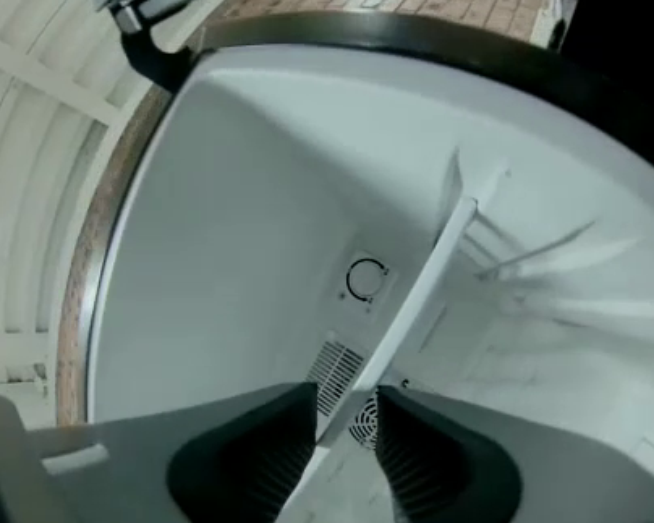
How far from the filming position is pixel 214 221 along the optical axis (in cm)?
12.7

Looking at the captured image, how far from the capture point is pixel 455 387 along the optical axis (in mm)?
204

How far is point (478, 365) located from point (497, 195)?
20.4 centimetres

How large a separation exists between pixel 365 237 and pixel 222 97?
0.19 meters

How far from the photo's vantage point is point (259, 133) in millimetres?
116

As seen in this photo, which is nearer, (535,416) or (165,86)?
(165,86)

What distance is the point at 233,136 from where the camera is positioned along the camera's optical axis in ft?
0.36

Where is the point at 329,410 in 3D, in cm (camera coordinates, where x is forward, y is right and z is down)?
(25.7, 0.1, 17.3)

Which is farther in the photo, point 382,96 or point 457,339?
point 457,339

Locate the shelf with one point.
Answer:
(407, 297)

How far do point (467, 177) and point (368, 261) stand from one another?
190 mm

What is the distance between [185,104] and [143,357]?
0.454 ft

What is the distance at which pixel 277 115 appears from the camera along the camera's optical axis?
93mm

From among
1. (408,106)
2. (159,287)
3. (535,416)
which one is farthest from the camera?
(535,416)

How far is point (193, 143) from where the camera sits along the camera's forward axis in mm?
97

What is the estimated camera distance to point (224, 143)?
0.11 metres

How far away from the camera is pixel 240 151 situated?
11.6 centimetres

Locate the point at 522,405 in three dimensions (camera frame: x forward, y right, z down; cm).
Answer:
(17.6, 19.0, 14.2)
